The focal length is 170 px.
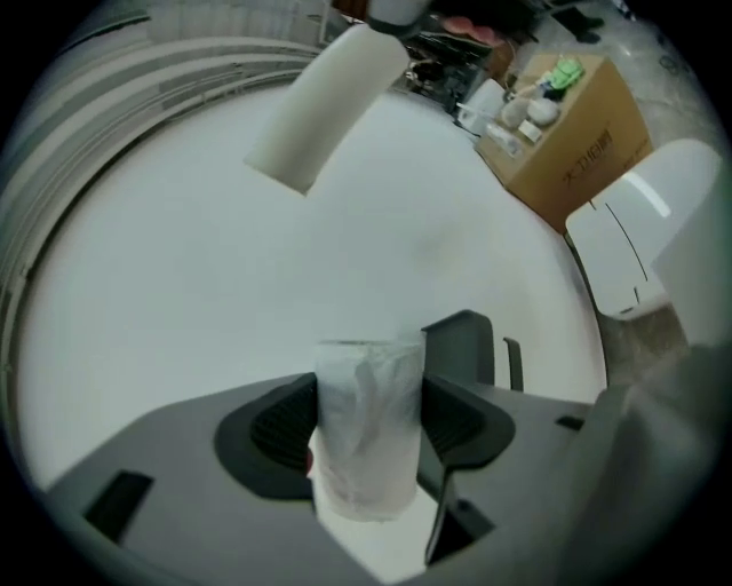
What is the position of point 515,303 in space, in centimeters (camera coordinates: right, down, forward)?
(29.4, 2.5, 27.8)

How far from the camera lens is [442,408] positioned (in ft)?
0.216

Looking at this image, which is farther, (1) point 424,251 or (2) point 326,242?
(1) point 424,251

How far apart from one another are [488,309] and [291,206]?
14.61 inches

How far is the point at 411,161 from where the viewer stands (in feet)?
1.411

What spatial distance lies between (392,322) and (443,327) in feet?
0.197

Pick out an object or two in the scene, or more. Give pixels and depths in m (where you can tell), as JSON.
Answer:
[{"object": "tube", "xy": [325, 108]}, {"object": "roll", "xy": [364, 389], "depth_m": 0.072}, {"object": "dark holder", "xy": [467, 342], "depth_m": 0.140}]

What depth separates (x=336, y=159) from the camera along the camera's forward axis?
13.61 inches

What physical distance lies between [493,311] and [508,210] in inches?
19.02

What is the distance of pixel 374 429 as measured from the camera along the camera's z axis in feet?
0.231

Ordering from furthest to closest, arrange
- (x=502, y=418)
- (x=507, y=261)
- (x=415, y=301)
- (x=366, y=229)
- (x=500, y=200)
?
(x=500, y=200), (x=507, y=261), (x=366, y=229), (x=415, y=301), (x=502, y=418)

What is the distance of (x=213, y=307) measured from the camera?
0.164m

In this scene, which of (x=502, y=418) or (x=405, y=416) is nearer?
(x=502, y=418)

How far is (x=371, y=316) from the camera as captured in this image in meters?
0.206

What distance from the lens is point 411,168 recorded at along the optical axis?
405 mm

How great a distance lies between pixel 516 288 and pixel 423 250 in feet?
0.765

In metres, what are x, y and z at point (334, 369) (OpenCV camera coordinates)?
(-0.015, 0.038, 0.079)

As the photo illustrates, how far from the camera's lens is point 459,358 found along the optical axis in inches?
5.65
